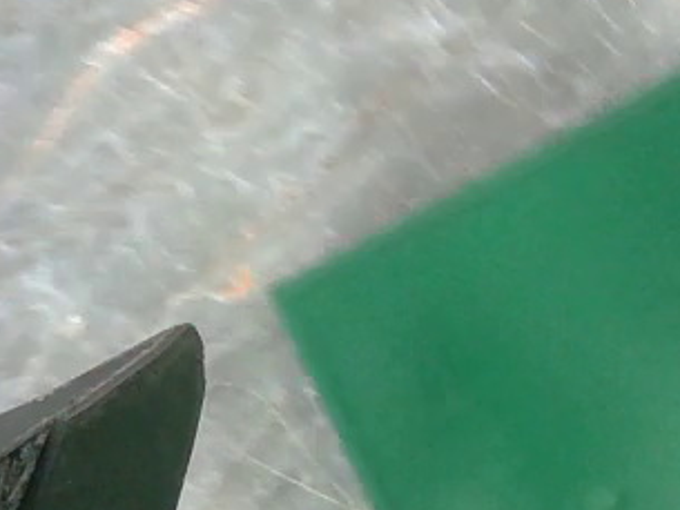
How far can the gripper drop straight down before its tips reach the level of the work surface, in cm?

24 cm

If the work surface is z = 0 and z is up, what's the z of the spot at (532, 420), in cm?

9 cm

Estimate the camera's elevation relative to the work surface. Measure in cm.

39 cm

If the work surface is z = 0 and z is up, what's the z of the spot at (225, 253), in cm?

0 cm

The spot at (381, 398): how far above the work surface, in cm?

9 cm

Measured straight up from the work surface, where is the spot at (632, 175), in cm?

9 cm

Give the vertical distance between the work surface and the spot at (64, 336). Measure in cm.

0 cm

